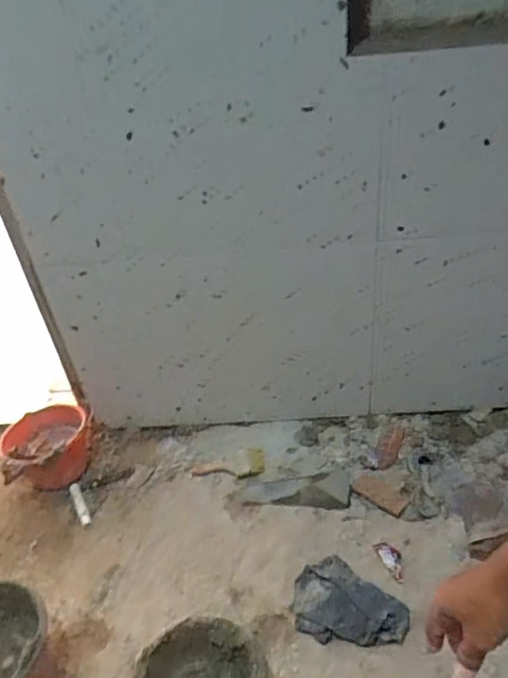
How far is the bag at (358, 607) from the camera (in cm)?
132.6
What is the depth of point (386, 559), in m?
1.414
